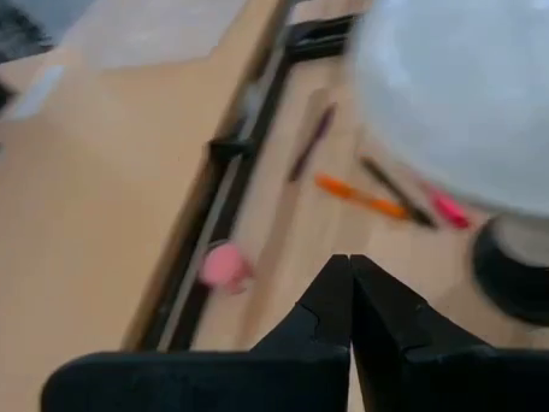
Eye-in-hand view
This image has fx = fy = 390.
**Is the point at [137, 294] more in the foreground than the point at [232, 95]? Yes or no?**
Yes

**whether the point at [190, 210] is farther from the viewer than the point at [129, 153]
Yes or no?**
No

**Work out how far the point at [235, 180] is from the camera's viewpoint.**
0.540 m

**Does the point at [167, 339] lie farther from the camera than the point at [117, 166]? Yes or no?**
No

